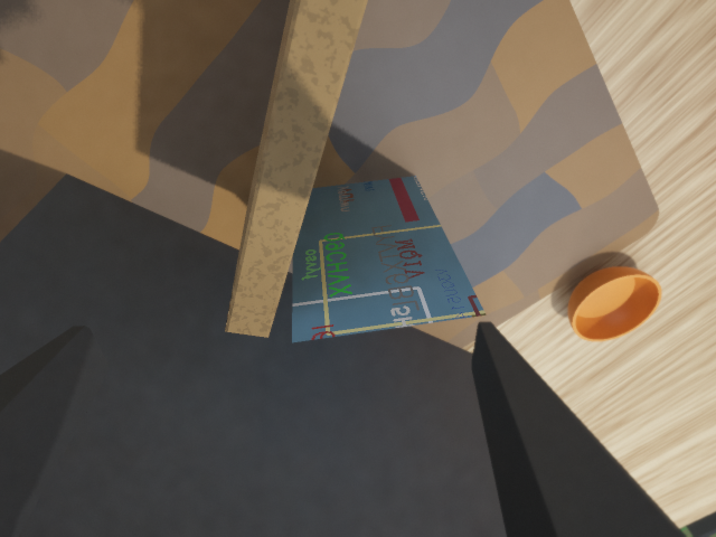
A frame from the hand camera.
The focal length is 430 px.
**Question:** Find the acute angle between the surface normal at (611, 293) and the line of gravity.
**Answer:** 0°

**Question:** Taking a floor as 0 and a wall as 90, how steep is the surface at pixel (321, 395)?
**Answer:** 90°

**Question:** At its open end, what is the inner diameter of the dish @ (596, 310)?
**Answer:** 4.7 centimetres

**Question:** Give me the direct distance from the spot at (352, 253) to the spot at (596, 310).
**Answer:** 18.3 centimetres

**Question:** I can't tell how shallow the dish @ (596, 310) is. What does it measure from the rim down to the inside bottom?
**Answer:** 1.4 centimetres

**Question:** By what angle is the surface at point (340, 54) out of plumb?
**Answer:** 90°

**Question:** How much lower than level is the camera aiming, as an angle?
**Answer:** 52°

